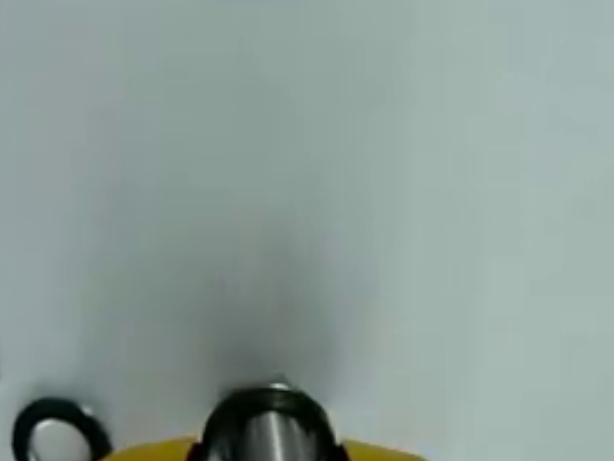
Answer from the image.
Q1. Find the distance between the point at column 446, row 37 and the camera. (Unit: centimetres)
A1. 15.9 centimetres

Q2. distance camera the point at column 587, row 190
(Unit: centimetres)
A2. 15.8 centimetres

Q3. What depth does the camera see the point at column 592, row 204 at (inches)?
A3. 6.2 inches

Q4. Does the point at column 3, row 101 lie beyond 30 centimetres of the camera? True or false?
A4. False

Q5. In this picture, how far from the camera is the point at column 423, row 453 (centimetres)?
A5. 14.0 centimetres

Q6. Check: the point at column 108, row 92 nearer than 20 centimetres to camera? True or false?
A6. True

